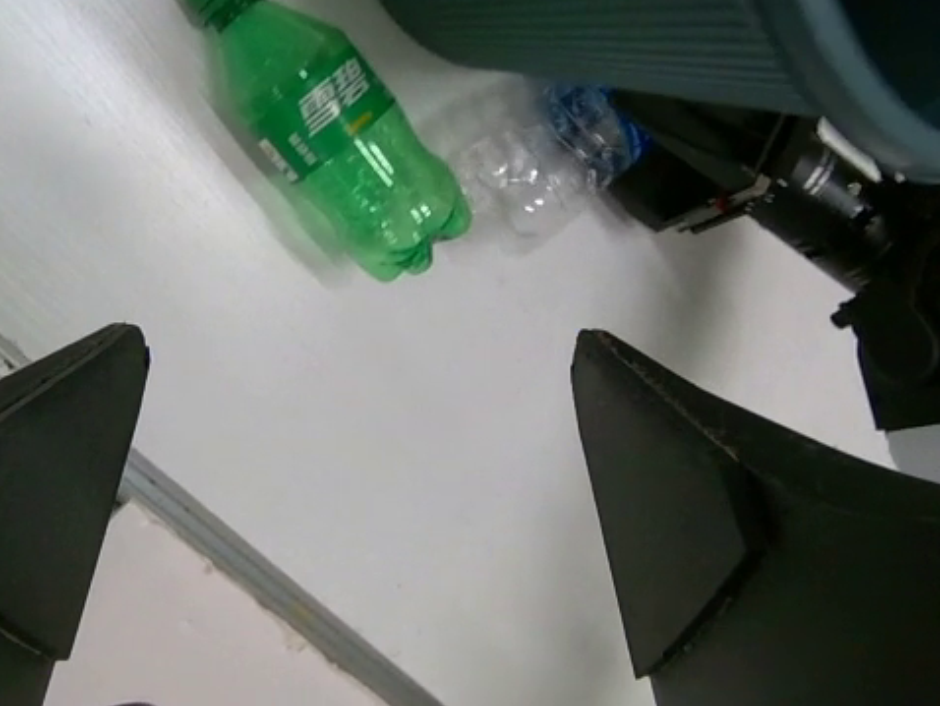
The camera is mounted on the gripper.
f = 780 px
Input: What's the lateral misalignment of the green bottle @ [329, 126] relative to the jaws in cm? Format: JSON Positive means left.
Output: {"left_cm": 1.8}
Input: How far must the end effector move forward until its tips are level with the green bottle @ [329, 126] in cm? Format: JSON
Output: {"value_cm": 16.4}
